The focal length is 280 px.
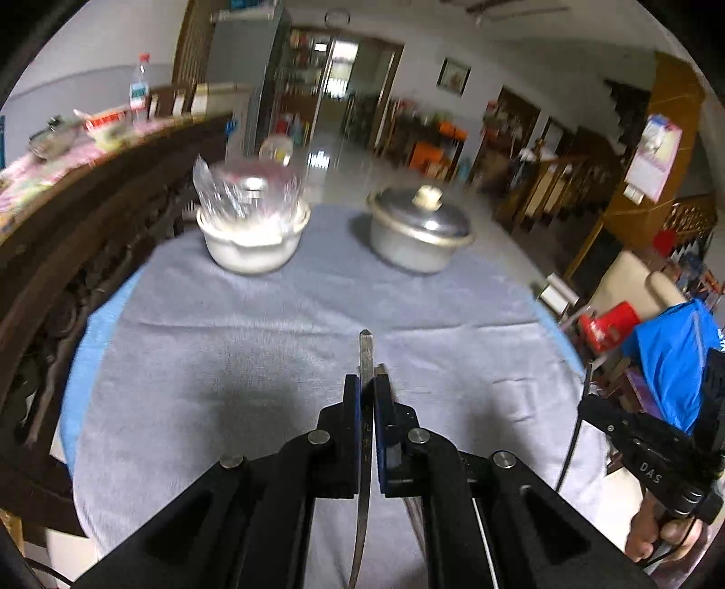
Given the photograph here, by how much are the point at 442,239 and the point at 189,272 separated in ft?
1.405

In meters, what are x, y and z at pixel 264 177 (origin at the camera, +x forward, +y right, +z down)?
(0.340, -0.136, -0.187)

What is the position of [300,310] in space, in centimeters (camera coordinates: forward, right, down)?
(39.2, -8.8, -0.2)

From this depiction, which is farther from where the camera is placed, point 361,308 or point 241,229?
point 361,308

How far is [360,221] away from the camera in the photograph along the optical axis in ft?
2.102

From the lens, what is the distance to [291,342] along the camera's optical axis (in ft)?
1.138

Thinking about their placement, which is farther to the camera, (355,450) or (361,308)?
(361,308)

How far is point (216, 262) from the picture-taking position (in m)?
0.404

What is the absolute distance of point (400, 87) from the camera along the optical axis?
329.3 centimetres

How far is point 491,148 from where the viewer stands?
13.137 ft

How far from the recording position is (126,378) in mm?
236

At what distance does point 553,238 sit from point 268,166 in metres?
3.123

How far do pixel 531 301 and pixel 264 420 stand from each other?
62.5 centimetres

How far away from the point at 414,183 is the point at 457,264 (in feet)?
10.145

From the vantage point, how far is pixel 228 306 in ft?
1.184

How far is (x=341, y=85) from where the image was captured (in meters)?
3.477

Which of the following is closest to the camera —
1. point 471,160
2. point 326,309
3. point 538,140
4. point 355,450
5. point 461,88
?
point 355,450

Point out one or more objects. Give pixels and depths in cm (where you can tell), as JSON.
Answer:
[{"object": "clear plastic cover", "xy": [252, 227]}, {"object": "red stool", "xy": [607, 326]}, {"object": "dark wooden rail", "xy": [68, 254]}, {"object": "grey cloth", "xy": [254, 345], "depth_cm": 32.9}, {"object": "thin metal utensil handle", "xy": [366, 351]}, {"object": "lidded metal pot", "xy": [419, 231], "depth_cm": 45.2}]
